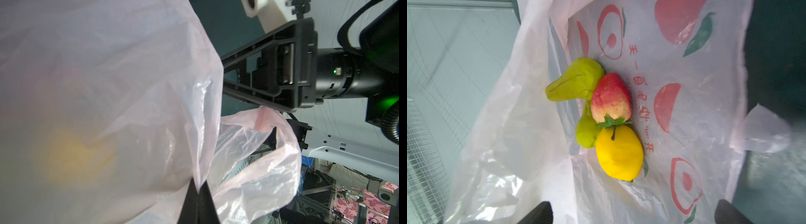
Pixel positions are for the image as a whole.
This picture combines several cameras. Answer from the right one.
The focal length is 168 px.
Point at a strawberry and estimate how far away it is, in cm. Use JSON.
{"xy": [610, 97], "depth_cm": 21.7}
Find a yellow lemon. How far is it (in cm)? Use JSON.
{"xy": [619, 153], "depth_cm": 23.4}
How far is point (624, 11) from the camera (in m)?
0.201
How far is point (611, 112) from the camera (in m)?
0.217
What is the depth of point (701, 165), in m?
0.181
